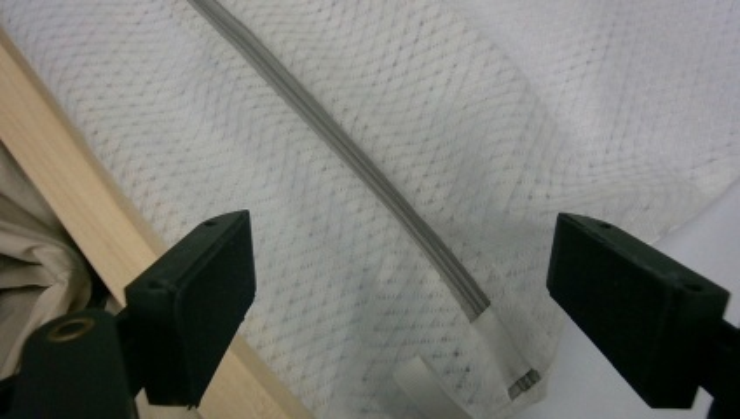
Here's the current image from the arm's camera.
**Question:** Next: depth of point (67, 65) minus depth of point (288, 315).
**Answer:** 26 millimeters

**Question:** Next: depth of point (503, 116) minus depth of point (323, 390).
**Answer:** 25 millimeters

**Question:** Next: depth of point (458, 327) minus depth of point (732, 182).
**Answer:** -33 millimeters

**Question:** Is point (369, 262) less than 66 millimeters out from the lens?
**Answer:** Nope

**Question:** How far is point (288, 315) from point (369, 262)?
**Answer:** 37 millimeters

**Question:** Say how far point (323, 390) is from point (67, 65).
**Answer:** 185 millimeters

